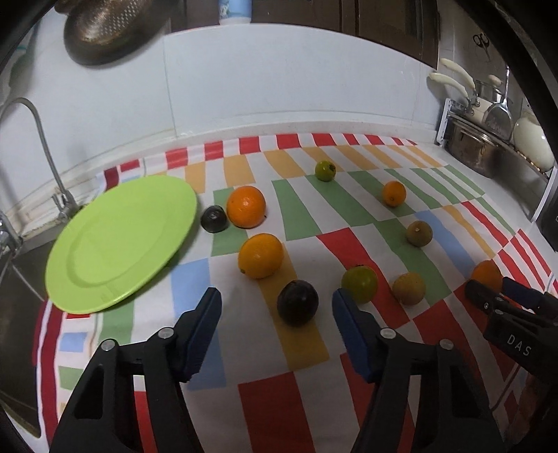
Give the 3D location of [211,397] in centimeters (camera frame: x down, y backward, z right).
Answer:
(9.9, -10.1, -4.0)

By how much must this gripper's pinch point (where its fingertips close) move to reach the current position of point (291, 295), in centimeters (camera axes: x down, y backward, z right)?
(0.2, 0.0, 0.9)

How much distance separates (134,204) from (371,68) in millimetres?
525

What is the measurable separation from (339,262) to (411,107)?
540mm

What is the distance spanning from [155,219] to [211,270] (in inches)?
4.23

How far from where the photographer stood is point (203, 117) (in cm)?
32.9

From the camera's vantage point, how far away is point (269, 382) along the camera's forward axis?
11.0cm

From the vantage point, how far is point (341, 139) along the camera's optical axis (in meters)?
0.400

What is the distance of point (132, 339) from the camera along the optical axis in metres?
0.123

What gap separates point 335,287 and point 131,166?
389 millimetres

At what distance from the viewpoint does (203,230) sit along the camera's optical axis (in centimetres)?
21.0

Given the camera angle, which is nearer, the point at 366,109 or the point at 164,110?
the point at 164,110

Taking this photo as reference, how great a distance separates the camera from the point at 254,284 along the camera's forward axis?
0.541ft

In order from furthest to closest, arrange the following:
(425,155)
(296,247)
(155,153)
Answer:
(425,155)
(155,153)
(296,247)

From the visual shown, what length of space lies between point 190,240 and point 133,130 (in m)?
0.281

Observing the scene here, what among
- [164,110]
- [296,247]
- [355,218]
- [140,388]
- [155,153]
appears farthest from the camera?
[155,153]

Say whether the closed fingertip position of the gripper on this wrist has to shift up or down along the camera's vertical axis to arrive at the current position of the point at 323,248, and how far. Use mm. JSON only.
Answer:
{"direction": "up", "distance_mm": 24}

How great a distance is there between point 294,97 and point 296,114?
0.121 feet

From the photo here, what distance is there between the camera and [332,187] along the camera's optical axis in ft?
0.880

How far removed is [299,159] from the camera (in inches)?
13.12

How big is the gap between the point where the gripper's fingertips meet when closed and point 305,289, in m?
0.019

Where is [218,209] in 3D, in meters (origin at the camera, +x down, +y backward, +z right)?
(-0.026, -0.199, -0.056)

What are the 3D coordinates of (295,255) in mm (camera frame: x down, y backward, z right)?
(16, -186, 17)

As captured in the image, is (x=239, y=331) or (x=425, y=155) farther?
(x=425, y=155)

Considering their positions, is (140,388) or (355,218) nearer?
(140,388)

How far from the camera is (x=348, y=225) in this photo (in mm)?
213

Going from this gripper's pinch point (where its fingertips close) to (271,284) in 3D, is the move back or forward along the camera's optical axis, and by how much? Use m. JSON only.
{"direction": "forward", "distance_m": 0.034}
